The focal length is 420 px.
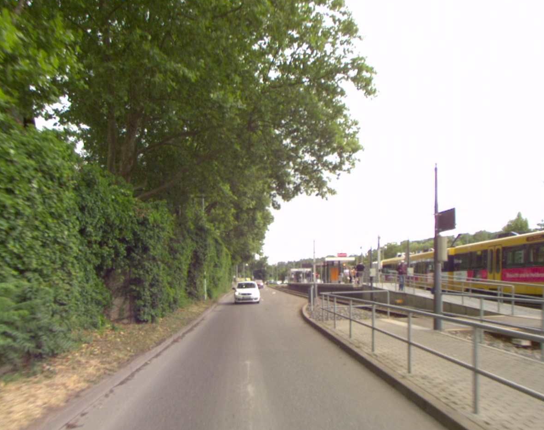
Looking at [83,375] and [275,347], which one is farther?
[275,347]

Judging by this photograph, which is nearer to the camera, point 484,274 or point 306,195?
point 306,195

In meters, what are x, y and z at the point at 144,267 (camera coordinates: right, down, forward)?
(-3.88, 1.56, 12.11)

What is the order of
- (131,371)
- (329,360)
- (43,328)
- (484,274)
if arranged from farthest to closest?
1. (484,274)
2. (329,360)
3. (131,371)
4. (43,328)

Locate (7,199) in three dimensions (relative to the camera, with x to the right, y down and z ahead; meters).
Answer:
(-3.57, -0.21, 5.41)

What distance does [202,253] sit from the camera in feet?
76.6

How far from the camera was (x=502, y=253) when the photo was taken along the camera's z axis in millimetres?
23914

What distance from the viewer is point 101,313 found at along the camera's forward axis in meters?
11.0

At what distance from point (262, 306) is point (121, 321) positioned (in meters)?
13.9

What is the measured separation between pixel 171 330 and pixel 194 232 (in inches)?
440

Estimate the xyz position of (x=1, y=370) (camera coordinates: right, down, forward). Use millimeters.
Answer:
(-3563, 2002, 4910)

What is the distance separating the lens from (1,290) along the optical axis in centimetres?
530

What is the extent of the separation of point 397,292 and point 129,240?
56.6 feet

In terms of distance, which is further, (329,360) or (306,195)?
(306,195)

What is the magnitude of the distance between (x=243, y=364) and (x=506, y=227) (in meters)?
54.8

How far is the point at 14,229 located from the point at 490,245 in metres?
25.4

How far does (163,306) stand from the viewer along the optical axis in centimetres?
1322

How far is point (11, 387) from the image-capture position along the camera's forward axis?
5.18m

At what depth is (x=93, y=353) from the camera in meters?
8.03

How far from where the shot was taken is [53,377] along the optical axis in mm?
6034

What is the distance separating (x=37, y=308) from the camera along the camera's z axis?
5678 mm

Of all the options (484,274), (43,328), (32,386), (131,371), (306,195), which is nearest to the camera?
(32,386)

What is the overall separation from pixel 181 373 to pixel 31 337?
2.80 metres
